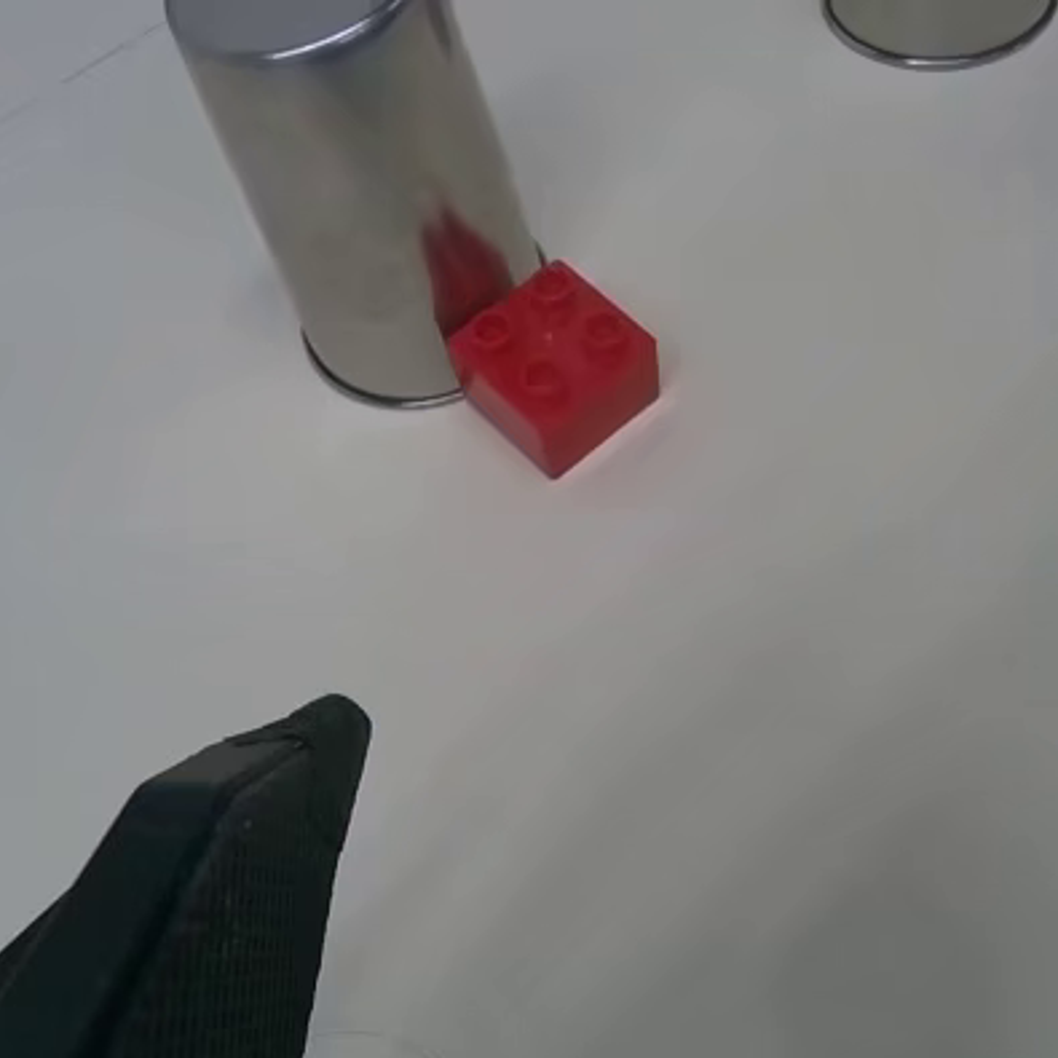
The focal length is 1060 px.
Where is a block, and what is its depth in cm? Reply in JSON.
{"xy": [553, 365], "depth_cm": 21.6}
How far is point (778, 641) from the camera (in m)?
0.203
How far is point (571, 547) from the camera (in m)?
0.219
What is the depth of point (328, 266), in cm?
21.0
